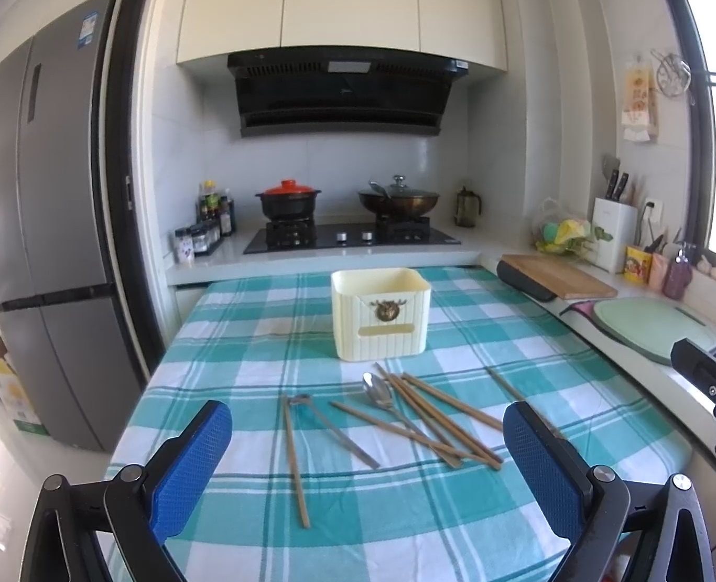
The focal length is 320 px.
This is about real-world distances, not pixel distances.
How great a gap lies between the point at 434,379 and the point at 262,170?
1241mm

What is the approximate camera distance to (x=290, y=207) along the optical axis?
1126 mm

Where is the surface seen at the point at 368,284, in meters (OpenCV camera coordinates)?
(0.021, -0.013, 0.629)

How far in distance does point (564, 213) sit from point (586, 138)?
318 mm

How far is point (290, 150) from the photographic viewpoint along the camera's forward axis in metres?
1.354

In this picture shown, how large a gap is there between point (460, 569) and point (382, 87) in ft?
4.752

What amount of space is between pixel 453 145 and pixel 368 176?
1.511 feet

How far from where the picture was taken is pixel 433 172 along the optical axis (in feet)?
4.881

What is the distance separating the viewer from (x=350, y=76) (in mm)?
1104

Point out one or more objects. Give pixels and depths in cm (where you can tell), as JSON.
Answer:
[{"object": "fridge", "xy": [49, 257]}, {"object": "cream utensil holder", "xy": [379, 312], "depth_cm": 52.0}, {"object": "teal checked tablecloth", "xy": [421, 514], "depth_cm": 27.2}, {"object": "metal fork", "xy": [331, 428], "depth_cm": 40.5}, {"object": "metal spoon", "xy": [378, 388], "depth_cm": 45.5}]

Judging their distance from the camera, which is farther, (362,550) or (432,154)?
(432,154)

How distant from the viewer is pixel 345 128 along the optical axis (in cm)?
127.6

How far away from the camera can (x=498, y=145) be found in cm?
118.9

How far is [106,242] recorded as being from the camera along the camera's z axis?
0.755 metres

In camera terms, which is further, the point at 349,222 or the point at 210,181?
the point at 349,222

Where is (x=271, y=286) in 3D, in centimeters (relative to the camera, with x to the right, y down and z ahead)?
(-24.4, -1.4, 89.0)

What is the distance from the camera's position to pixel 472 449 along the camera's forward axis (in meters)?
0.353
